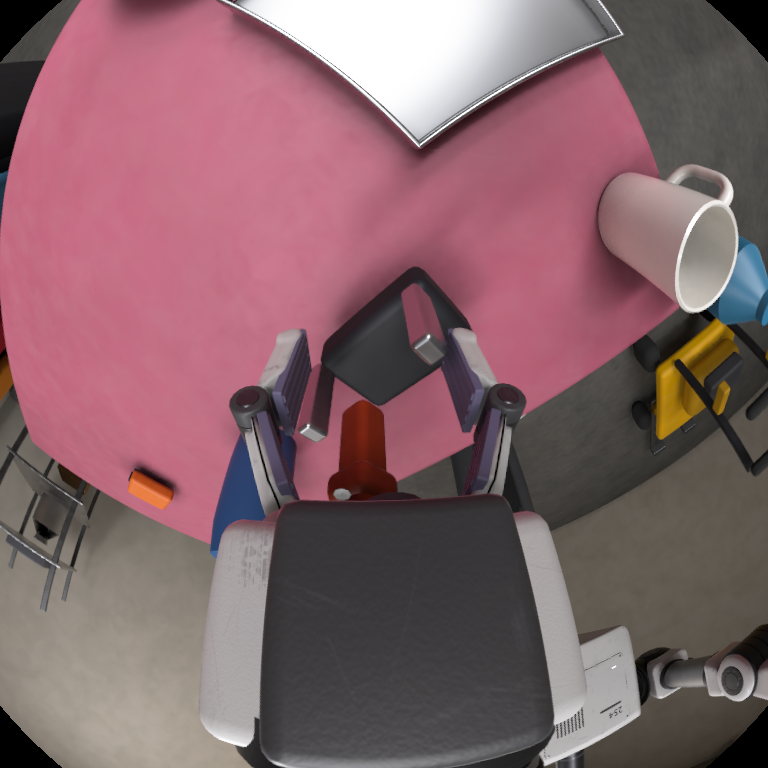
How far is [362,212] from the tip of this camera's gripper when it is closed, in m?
0.121

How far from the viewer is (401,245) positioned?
20.5cm

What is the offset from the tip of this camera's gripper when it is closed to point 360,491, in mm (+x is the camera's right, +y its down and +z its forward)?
(-5, 47, -37)

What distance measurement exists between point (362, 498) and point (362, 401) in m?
0.046

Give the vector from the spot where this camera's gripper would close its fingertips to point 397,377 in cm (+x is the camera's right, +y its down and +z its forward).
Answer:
(1.3, 0.5, 8.8)

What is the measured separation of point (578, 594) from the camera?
2.435m

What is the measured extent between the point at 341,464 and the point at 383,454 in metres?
0.017

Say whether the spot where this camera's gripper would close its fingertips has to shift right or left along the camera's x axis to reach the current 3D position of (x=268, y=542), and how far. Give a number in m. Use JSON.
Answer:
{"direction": "left", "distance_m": 0.019}

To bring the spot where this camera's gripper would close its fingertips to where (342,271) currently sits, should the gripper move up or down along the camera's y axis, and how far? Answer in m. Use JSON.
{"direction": "up", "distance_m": 0.075}

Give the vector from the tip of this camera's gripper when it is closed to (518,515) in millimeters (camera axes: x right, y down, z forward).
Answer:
(32, 38, -80)

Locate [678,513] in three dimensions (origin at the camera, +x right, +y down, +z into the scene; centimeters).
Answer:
(337.8, 148.6, 204.3)

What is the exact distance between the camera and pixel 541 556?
4.7cm

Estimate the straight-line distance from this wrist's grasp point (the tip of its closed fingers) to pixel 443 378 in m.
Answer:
0.171

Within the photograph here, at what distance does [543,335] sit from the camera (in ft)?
0.857

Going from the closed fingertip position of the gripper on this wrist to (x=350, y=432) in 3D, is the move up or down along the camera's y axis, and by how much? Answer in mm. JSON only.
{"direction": "down", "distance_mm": 30}

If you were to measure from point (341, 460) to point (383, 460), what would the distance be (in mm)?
17

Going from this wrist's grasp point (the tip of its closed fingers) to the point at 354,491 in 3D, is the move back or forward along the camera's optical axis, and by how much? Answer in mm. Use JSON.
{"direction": "back", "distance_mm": 37}

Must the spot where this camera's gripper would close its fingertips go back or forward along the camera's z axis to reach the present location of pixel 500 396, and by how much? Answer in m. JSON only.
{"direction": "back", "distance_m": 0.036}

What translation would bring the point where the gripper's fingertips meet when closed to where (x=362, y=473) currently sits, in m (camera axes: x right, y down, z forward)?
(-0.004, 0.041, -0.035)

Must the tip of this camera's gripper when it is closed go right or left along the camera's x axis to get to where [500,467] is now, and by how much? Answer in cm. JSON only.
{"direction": "right", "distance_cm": 4.0}
